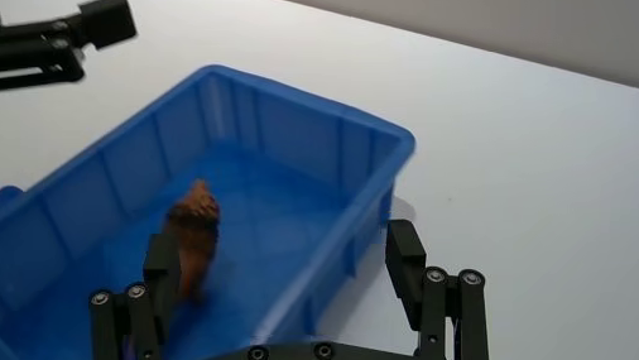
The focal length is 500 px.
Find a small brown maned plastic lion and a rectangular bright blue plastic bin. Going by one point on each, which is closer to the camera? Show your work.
Small brown maned plastic lion: pixel (197, 233), depth ≈ 28.9 cm
Rectangular bright blue plastic bin: pixel (302, 111), depth ≈ 35.7 cm
Compare the depths: 28.9 < 35.7
Closer: small brown maned plastic lion
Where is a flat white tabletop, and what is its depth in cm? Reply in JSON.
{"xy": [523, 152], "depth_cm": 39.6}
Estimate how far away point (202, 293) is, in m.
0.317
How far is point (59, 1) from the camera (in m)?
0.698
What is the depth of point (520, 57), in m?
0.510
